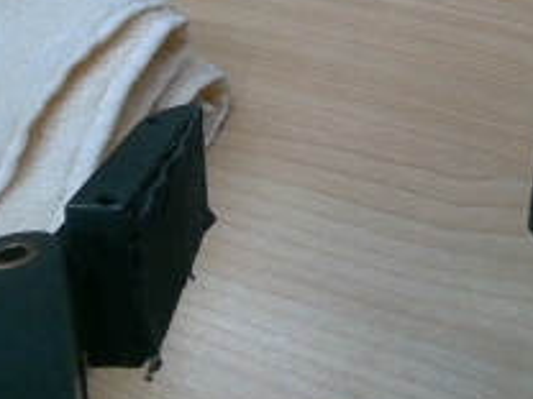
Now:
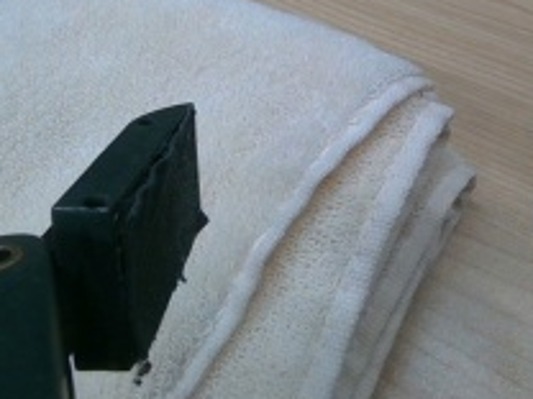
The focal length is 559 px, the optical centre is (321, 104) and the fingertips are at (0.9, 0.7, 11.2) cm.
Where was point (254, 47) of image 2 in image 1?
out of view
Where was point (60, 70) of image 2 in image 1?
out of view
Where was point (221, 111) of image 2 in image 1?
[4, 42]
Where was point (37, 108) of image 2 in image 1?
out of view
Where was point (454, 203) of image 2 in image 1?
[204, 95]
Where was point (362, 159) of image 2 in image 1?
[108, 54]
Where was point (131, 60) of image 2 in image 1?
out of view
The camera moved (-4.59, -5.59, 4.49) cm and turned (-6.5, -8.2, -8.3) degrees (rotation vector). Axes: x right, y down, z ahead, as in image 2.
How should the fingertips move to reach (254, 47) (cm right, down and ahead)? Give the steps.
Same point in image 1: out of view, so can't triangulate
Estimated depth ≈ 15.2 cm
Right of the camera = (x − centre x) × depth / focal length = (254 − 321) × 15.2 / 559 = -1.8 cm
Down from the camera = (y − centre y) × depth / focal length = (47 − 104) × 15.2 / 559 = -1.5 cm
From the fingertips = (right, down, depth) − fingertips = (-1.8, -1.5, 15.2) − (0.9, 0.7, 11.2) = (-2.7, -2.2, 4.0) cm
Between the fingers? no
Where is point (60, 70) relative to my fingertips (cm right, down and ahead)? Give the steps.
Same point in image 1: out of view, so can't triangulate
Estimated depth ≈ 15.7 cm
Right of the camera = (x − centre x) × depth / focal length = (60 − 321) × 15.7 / 559 = -7.3 cm
Down from the camera = (y − centre y) × depth / focal length = (70 − 104) × 15.7 / 559 = -1.0 cm
From the fingertips = (right, down, depth) − fingertips = (-7.3, -1.0, 15.7) − (0.9, 0.7, 11.2) = (-8.2, -1.7, 4.5) cm
Between the fingers? no
